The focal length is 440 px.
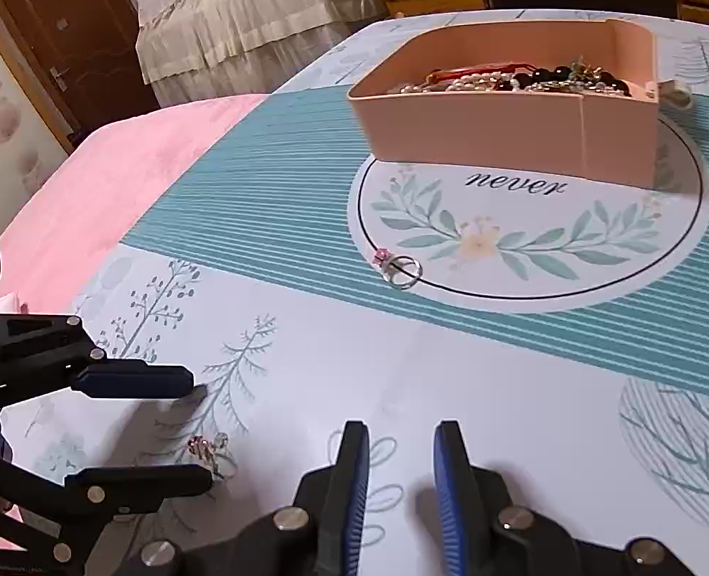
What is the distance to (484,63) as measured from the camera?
0.981 ft

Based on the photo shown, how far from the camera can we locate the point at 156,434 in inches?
7.69

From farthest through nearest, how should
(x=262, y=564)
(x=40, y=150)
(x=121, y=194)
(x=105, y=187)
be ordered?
1. (x=40, y=150)
2. (x=105, y=187)
3. (x=121, y=194)
4. (x=262, y=564)

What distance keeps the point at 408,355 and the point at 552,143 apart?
0.416 ft

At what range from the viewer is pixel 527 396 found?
0.458 feet

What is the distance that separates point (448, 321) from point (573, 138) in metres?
0.11

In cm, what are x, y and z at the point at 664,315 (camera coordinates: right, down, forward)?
(11.6, 0.8, 13.6)

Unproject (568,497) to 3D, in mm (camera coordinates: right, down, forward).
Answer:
(65, 64, 112)

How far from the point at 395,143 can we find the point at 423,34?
119 mm

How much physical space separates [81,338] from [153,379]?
0.05 meters

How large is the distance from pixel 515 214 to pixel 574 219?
0.094ft

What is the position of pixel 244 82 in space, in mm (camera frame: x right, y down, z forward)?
(-461, -838, 1614)

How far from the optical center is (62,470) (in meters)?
0.21

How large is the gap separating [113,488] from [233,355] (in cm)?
9.0

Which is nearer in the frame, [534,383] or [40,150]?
[534,383]

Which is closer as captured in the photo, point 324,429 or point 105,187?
point 324,429

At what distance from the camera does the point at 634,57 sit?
22.3 cm

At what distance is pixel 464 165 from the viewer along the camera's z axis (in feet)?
0.78

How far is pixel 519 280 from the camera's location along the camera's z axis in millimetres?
172

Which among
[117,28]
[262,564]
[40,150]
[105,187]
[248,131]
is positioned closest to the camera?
[262,564]

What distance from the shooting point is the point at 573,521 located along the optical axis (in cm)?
10.6

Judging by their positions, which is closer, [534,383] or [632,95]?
[534,383]

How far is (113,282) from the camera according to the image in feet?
1.06
